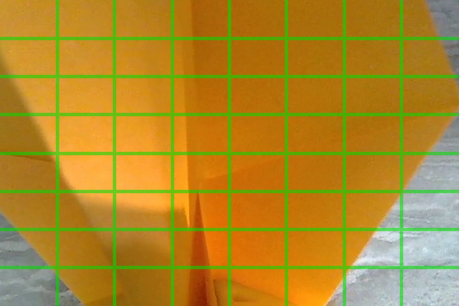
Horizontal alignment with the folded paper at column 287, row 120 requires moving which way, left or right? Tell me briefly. Confirmed: right.
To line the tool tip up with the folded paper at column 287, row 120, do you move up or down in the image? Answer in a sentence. Shift up, then it points at the folded paper at column 287, row 120.
